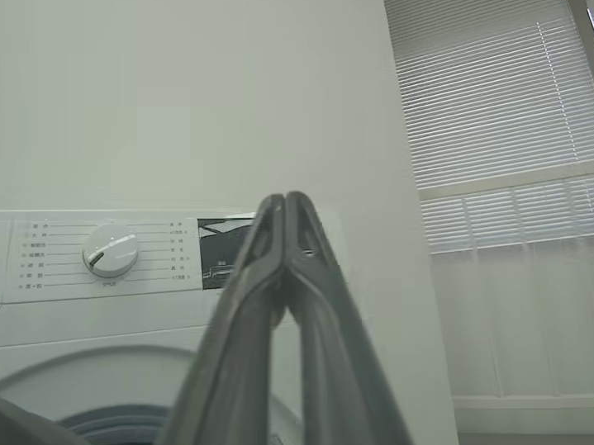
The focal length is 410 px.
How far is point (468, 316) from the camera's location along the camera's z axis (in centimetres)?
186.3

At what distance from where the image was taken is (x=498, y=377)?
176.4cm

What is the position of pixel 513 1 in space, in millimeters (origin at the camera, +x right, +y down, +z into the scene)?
(959, -979, 1700)

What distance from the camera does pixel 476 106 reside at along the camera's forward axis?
1.781m

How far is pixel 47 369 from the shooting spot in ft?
1.344

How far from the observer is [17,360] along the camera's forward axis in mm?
391

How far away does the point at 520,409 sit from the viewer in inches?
67.83

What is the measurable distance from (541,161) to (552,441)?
3.729 feet

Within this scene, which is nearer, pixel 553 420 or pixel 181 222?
pixel 181 222

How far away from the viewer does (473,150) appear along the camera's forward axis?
178.7 cm

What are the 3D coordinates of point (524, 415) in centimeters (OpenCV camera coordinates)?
(92.7, 78.9, 172.7)

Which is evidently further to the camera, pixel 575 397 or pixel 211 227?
pixel 575 397

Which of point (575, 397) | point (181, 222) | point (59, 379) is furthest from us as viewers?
point (575, 397)

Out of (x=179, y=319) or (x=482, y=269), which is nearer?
(x=179, y=319)

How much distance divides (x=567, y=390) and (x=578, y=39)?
1451 mm

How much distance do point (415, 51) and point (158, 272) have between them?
1.749 m

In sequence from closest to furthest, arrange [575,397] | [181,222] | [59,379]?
[59,379] → [181,222] → [575,397]

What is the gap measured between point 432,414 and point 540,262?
2.857ft

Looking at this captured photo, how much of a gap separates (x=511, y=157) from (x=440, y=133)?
12.34 inches

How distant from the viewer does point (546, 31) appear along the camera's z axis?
166.6 cm

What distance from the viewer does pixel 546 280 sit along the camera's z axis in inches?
67.92

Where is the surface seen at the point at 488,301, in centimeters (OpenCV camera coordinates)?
(83.6, 34.6, 182.2)

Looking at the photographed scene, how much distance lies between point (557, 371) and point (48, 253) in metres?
1.952
